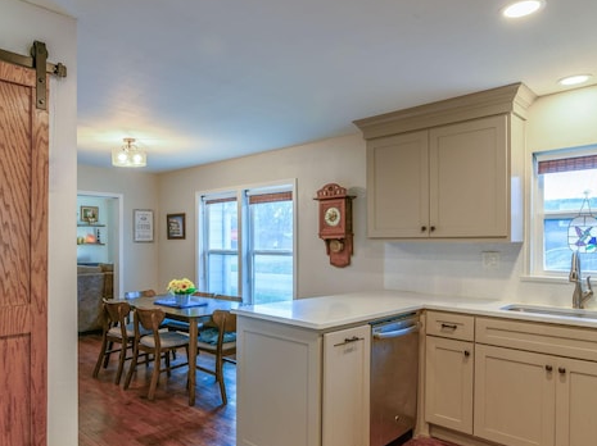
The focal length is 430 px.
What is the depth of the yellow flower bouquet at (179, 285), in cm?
406.2
